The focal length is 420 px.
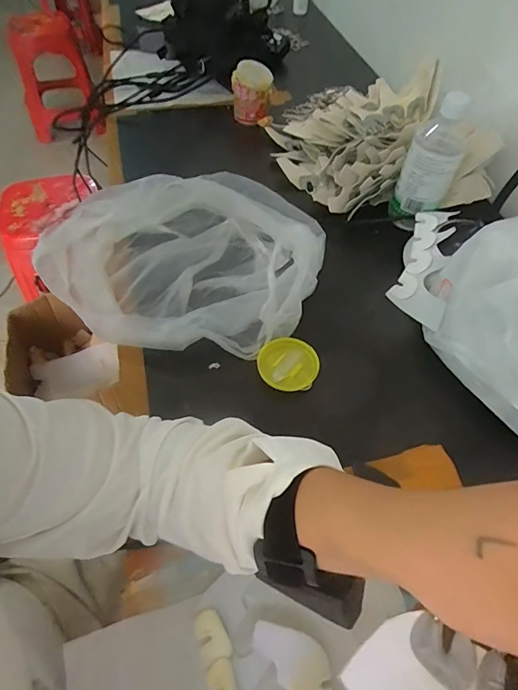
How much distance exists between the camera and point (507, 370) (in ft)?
1.347

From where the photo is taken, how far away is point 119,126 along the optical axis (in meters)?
0.814

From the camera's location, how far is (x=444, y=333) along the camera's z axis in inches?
18.29

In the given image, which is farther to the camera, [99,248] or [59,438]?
[99,248]

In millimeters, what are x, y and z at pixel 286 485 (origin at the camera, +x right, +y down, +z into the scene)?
(15, 74, 221)

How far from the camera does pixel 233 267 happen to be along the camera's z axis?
1.823ft

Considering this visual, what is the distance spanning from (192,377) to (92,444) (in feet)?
0.632

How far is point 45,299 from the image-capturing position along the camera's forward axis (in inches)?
39.64

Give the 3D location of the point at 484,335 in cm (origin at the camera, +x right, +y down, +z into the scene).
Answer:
(22.9, -1.0, 42.2)

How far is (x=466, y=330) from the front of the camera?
437mm

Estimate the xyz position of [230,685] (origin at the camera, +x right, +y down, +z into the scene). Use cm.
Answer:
(-2.1, 25.1, 30.6)

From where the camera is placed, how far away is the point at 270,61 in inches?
36.96

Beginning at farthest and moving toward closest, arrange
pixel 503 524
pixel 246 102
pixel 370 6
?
pixel 246 102, pixel 370 6, pixel 503 524

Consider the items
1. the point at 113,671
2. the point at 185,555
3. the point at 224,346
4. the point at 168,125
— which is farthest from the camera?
the point at 168,125

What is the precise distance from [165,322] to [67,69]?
6.402 feet

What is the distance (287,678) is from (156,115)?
34.29 inches

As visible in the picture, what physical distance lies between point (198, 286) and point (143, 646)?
36.7cm

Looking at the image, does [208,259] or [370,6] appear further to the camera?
[370,6]

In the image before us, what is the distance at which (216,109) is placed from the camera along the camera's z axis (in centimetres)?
82.7

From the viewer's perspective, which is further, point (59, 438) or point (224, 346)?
point (224, 346)

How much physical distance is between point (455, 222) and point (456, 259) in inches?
3.55

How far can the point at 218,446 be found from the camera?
27.4 centimetres

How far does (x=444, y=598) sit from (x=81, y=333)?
109.5 centimetres
